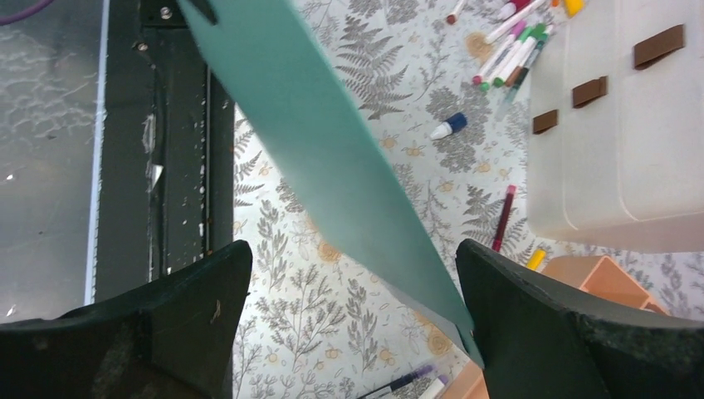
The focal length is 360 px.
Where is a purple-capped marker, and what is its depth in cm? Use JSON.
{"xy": [453, 125], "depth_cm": 46.1}
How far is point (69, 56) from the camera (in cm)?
44.7
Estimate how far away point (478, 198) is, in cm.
46.5
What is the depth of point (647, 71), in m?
0.304
